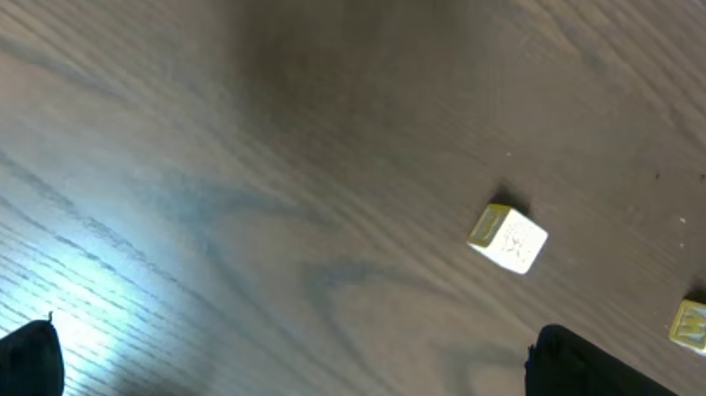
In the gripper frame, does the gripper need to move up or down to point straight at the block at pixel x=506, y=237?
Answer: Down.
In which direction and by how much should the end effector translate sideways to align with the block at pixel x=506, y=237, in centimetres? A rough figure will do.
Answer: Right by 13cm.
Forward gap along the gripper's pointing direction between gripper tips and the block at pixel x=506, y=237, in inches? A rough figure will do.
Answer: About 8in.
